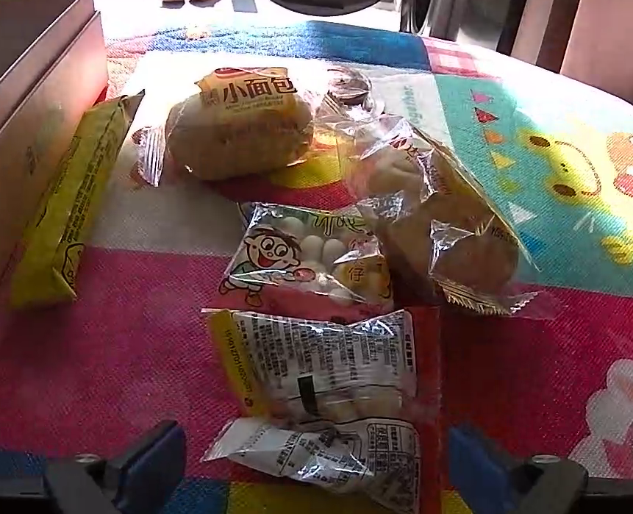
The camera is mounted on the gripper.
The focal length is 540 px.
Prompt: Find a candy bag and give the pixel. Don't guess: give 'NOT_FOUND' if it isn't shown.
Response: <313, 260>

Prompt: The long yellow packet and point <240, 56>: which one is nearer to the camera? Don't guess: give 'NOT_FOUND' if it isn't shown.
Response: long yellow packet

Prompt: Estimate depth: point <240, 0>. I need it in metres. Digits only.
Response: 1.867

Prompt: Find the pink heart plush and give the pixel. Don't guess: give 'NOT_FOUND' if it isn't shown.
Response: NOT_FOUND

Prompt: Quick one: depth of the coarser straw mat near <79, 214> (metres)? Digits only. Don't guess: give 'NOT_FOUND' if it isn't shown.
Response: NOT_FOUND

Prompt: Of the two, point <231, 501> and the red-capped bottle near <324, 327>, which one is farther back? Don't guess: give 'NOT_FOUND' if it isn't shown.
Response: NOT_FOUND

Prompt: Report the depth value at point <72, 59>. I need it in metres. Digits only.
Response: 0.259

